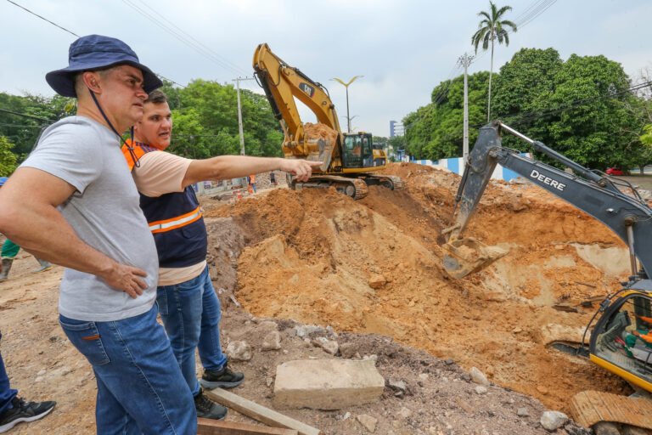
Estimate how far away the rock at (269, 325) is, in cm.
346.8
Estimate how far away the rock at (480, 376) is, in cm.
313.1
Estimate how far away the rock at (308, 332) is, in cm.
348.6
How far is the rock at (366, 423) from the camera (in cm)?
228.1
